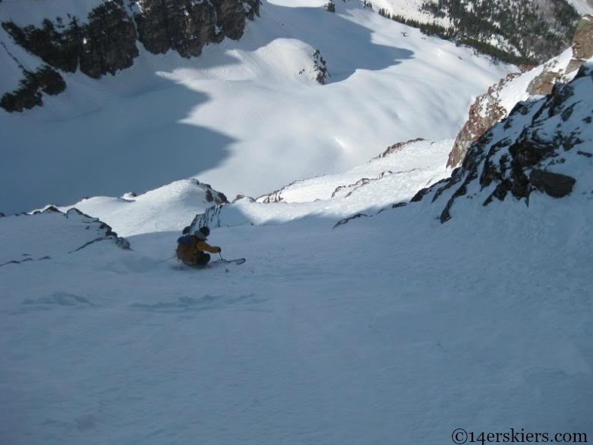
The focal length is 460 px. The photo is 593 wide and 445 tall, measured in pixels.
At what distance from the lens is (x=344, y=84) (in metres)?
61.6

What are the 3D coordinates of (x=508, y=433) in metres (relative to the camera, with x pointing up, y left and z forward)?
(-1.63, -1.63, 3.52)

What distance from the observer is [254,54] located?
63.9 meters

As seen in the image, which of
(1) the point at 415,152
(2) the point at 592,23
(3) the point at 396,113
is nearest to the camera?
(2) the point at 592,23

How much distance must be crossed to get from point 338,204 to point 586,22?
10285 millimetres

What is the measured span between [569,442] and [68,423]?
12.8 feet

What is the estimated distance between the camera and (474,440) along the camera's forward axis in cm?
351

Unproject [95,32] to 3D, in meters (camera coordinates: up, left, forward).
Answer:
(22.33, 23.56, 53.84)

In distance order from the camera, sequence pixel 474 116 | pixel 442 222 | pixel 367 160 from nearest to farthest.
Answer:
1. pixel 442 222
2. pixel 474 116
3. pixel 367 160

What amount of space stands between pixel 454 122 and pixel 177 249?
52.5m

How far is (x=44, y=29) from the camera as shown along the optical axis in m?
50.6

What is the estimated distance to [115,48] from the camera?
2206 inches

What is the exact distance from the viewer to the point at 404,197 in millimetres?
17427

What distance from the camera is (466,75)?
7542cm

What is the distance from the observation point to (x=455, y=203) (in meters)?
10.6

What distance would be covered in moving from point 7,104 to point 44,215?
3871cm

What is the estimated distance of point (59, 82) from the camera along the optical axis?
50766mm

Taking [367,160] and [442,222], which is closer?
[442,222]

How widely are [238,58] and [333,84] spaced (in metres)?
13.4

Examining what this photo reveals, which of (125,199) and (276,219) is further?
(125,199)

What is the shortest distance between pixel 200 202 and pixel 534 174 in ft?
75.4

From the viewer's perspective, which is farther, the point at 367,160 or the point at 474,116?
the point at 367,160

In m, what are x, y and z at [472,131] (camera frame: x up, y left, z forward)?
(3.68, -7.14, 18.53)
